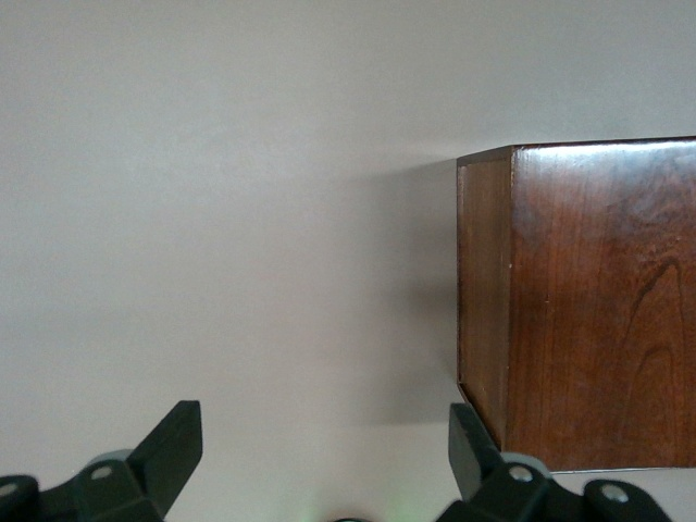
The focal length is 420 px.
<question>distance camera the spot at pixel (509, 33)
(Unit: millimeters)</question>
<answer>569 millimeters</answer>
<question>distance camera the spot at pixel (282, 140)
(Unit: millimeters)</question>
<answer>595 millimeters</answer>
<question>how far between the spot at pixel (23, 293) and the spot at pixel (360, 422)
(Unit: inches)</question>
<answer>21.9 inches</answer>
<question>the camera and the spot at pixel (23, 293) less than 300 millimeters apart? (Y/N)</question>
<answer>N</answer>
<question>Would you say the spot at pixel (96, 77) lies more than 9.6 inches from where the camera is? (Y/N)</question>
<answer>Y</answer>
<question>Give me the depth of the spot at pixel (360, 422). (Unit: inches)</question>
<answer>26.5 inches</answer>
